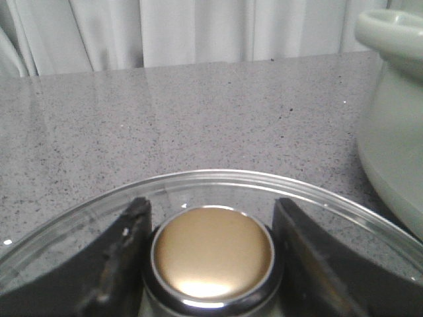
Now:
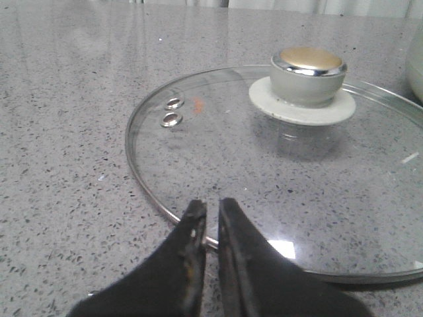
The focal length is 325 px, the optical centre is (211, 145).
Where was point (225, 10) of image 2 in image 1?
[140, 72]
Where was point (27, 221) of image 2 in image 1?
out of view
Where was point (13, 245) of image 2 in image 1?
out of view
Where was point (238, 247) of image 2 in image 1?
on the gripper
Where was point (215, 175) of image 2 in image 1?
out of view
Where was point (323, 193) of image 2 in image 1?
out of view
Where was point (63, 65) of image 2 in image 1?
out of view
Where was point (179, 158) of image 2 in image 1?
out of view
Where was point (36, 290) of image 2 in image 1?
out of view
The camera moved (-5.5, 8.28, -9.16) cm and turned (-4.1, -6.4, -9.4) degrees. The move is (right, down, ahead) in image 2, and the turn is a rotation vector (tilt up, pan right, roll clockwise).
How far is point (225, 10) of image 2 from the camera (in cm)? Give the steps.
Match in image 1: (140, 72)
Lens distortion: small
Without the rotation = (140, 72) rotated by (4.1, 6.4, 9.4) degrees = (191, 41)
Shift in x = 191 - 225 = -34 px
Pixels from centre = 191 - 211 = -20 px
Depth = (focal length * move right - pixels from centre * move ahead) / shift = (325 * (-5.5) - (-20) * (-9.16)) / (-34) = (-1787.5 - 183.2) / (-34) = -1970.7 / (-34) = 58.0 cm
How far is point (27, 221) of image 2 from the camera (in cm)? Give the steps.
Match in image 1: out of view, so can't triangulate
Depth by eye ~ 16.8 cm
